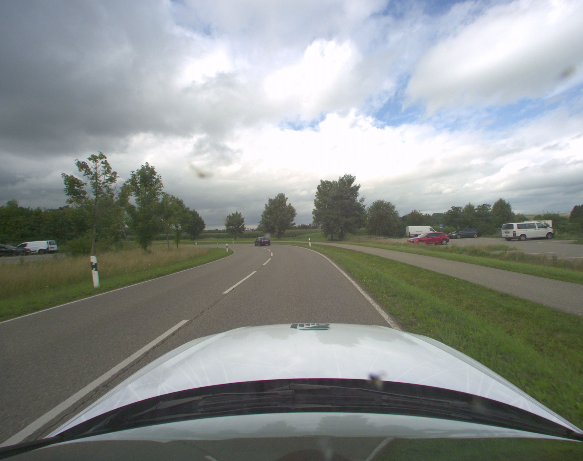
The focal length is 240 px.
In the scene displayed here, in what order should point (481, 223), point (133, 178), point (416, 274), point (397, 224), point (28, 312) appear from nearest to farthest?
point (28, 312) → point (416, 274) → point (133, 178) → point (481, 223) → point (397, 224)

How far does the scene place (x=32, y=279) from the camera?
914 centimetres

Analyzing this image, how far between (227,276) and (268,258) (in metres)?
7.24

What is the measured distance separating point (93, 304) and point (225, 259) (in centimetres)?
1142

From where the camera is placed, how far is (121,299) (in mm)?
6334

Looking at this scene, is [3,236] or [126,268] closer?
[126,268]

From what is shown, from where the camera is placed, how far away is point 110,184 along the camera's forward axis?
53.7 feet

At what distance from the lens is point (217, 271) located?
10732mm

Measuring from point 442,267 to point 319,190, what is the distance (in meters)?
34.0

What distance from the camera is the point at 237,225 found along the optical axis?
70231mm

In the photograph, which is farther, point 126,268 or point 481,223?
point 481,223

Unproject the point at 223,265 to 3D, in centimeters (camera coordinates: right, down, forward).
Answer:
(-366, 186, 1336)

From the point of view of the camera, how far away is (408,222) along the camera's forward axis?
5697 centimetres

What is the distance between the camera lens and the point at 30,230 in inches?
1607

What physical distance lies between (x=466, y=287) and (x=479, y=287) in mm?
439

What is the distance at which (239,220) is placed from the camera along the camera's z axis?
237ft

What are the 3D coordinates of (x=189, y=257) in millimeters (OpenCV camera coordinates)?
(-8674, 2285, 21277)

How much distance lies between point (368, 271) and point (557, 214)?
196 feet

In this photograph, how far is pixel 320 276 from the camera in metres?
8.21

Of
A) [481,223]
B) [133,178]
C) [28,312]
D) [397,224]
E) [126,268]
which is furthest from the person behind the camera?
[397,224]

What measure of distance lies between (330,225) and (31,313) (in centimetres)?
3525

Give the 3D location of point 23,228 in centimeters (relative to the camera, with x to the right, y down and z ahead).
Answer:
(-4194, -25, 4088)

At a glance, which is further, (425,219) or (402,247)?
(425,219)
